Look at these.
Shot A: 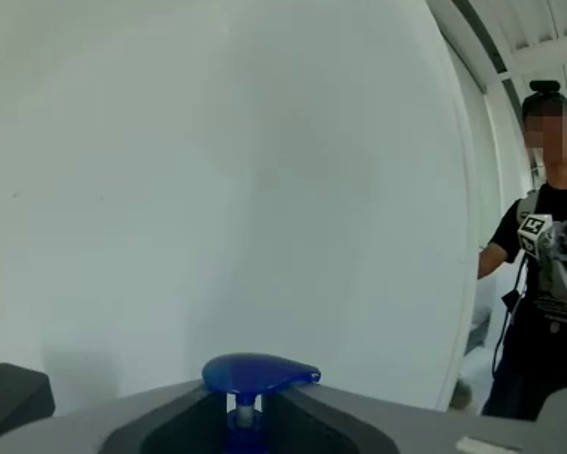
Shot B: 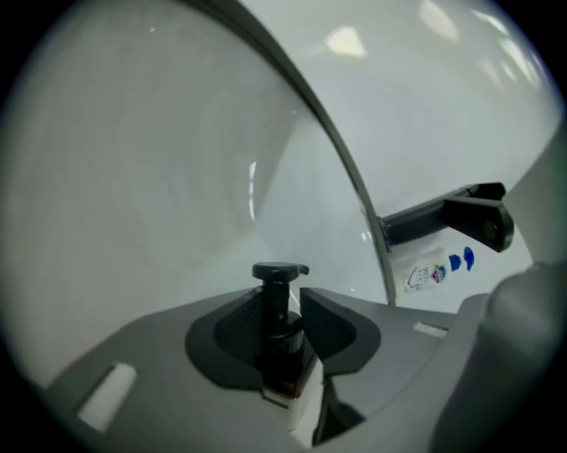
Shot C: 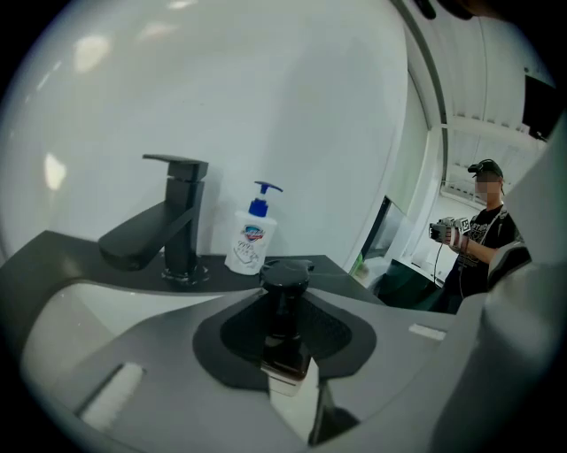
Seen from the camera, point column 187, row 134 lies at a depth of 170 millimeters.
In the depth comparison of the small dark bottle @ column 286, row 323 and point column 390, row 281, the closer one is the small dark bottle @ column 286, row 323.
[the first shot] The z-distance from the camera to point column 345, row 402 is 69 millimeters.
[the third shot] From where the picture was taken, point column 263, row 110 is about 208 millimeters away.
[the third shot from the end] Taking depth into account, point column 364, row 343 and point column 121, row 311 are 236 millimeters apart.
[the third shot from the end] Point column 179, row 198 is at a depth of 141 millimeters.
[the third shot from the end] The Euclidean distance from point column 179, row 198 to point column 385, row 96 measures 295 millimeters.
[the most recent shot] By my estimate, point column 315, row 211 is 364 millimeters from the camera.
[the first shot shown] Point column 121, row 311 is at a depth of 112 millimeters.
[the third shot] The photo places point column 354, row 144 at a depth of 340 millimeters.
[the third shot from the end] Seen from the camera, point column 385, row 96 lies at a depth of 285 millimeters.
